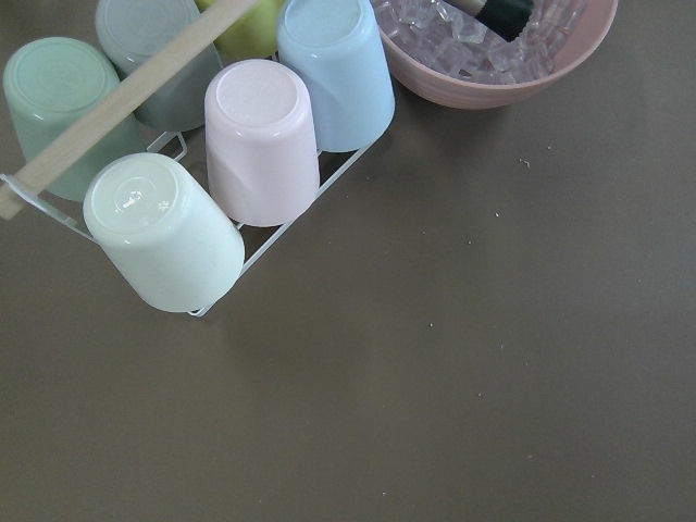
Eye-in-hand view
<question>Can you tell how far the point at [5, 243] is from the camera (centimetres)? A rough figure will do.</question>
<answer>About 41 centimetres from the camera.</answer>
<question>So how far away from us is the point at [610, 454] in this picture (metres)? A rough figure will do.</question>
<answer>Estimated at 0.40 metres.</answer>
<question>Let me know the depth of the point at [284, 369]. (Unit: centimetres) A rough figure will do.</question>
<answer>Approximately 40 centimetres.</answer>
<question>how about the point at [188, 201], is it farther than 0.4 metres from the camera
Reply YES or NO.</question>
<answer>NO</answer>
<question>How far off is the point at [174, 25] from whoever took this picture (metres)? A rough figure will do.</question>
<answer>Close to 0.28 metres.</answer>
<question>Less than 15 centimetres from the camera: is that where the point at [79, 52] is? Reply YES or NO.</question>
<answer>NO</answer>
